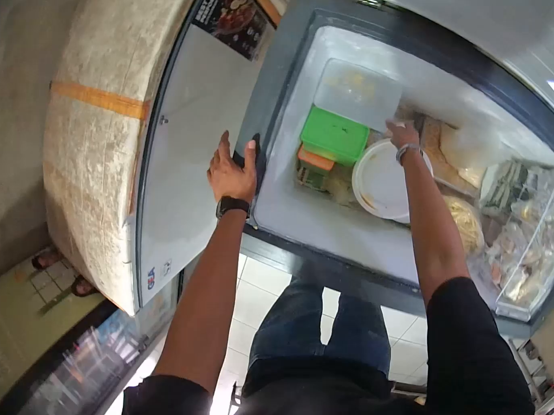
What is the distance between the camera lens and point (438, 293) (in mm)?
292

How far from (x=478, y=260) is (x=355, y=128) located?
0.619 meters

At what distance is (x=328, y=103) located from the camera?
660 millimetres

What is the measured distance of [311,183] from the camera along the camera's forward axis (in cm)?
95.1

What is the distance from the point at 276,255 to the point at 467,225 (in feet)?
2.194

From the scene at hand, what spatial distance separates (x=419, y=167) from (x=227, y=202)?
1.326 feet

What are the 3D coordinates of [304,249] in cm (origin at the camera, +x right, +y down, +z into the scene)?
(6.0, 9.4, 54.4)

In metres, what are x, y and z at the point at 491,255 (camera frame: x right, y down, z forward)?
(0.678, 0.154, 0.557)

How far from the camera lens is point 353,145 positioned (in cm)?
74.5

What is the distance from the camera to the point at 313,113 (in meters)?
0.704

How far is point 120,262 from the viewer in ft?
2.003

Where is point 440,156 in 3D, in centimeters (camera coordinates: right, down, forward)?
(62.3, -20.1, 78.8)

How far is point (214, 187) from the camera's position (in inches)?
19.43

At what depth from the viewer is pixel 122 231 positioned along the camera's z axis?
0.555m

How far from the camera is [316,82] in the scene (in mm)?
642
